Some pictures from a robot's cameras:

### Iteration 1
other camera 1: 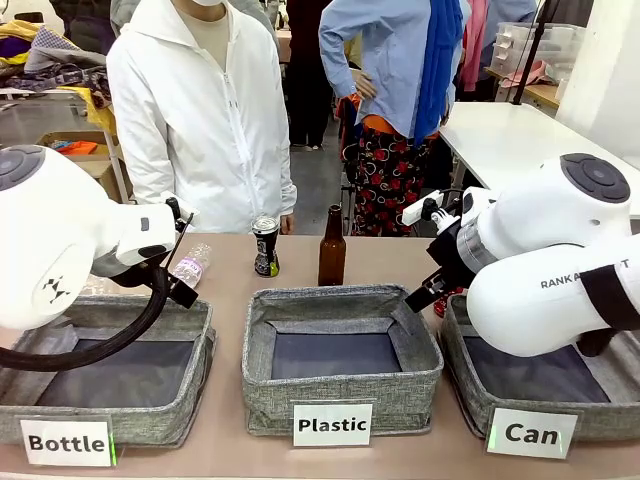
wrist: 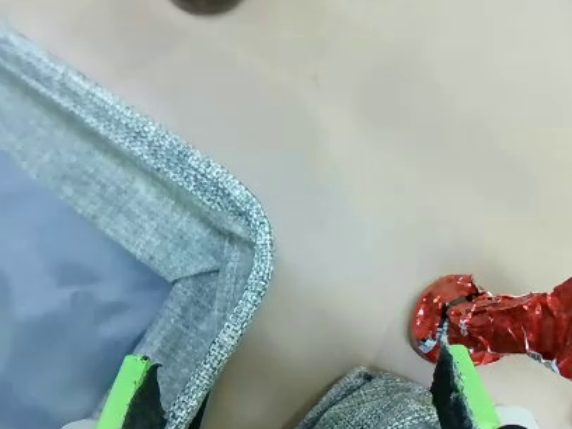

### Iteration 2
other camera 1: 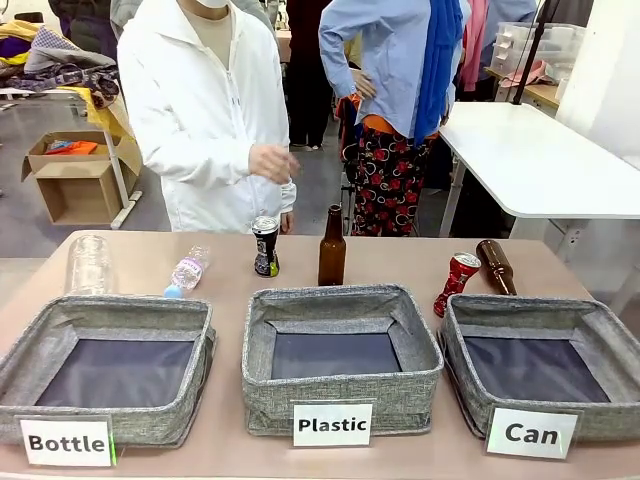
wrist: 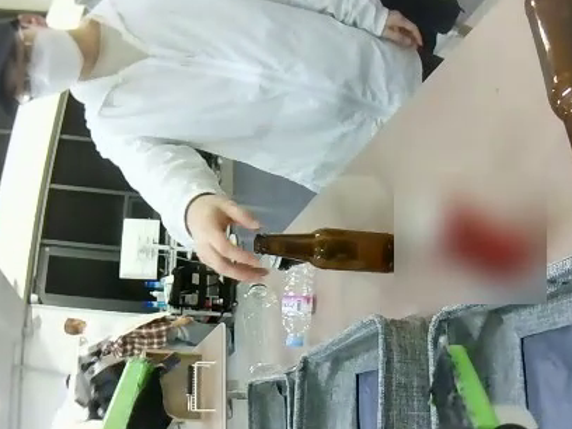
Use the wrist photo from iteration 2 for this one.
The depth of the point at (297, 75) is 93.3 cm.

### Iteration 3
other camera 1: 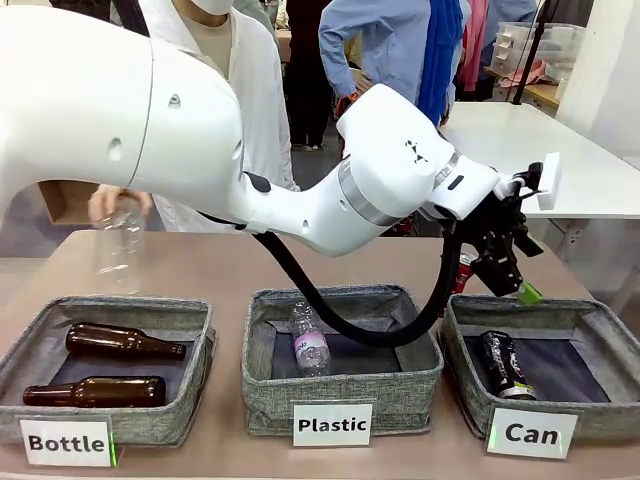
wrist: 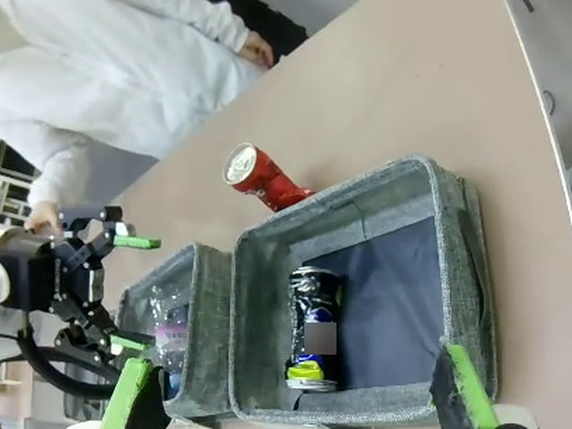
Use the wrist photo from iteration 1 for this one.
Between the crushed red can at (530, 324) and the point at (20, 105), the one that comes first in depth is the crushed red can at (530, 324).
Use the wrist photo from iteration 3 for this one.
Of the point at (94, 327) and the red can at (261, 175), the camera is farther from the red can at (261, 175).
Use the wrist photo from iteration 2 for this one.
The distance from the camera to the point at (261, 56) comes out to 91.1 cm.
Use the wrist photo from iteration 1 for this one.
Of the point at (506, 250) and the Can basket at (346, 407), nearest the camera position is the Can basket at (346, 407).
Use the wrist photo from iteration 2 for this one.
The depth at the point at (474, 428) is 10.1 cm.
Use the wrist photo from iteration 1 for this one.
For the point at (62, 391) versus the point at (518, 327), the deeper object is the point at (62, 391).
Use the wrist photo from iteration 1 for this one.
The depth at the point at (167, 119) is 26.6 cm.
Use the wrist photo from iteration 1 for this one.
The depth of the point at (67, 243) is 24.1 cm.
